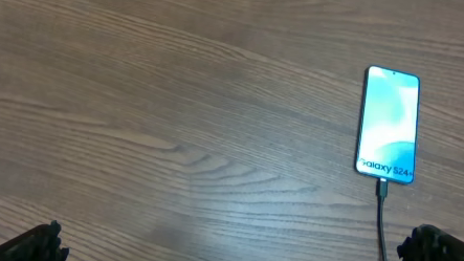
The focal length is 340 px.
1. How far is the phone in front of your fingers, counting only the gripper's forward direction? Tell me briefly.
Something like 34.6 cm.
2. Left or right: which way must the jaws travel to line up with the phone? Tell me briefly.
Easy: right.
